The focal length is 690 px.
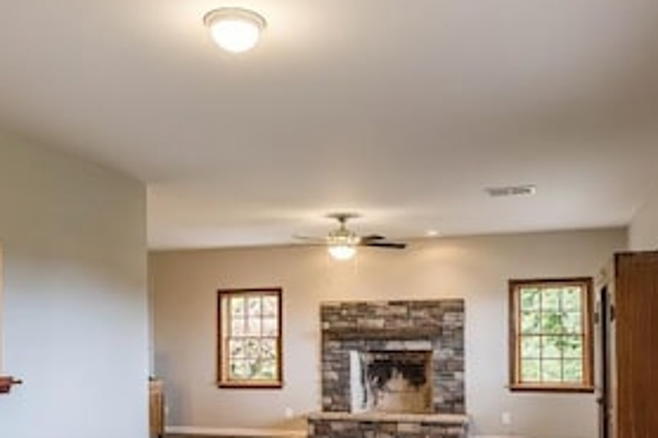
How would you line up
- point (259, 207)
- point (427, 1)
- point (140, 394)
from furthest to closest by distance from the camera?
point (259, 207) → point (140, 394) → point (427, 1)

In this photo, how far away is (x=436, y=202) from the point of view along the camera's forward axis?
6050mm

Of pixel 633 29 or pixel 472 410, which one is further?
pixel 472 410

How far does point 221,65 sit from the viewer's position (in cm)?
302

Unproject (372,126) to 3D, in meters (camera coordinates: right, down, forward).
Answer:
(0.25, -0.48, 3.86)

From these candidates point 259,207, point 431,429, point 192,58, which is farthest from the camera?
point 431,429

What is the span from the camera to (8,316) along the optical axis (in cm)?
390

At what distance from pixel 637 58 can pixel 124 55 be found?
2.08 m

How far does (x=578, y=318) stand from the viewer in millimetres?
7703

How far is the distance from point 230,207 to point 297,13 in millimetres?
3812

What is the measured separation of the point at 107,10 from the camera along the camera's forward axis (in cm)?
255

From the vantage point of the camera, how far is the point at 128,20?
8.58ft

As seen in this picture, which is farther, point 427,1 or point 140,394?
point 140,394

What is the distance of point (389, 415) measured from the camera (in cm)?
801

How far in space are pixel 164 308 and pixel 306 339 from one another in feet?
6.78

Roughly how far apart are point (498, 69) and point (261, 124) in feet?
4.41

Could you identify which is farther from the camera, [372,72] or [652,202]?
[652,202]

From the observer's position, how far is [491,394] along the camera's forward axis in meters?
7.84

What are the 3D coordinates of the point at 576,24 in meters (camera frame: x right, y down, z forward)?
(0.91, -0.69, 2.60)

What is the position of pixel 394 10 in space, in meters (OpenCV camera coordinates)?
(0.23, -0.70, 2.50)

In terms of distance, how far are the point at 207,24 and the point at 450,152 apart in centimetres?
216

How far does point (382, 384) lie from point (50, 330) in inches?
202

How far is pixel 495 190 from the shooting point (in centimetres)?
558
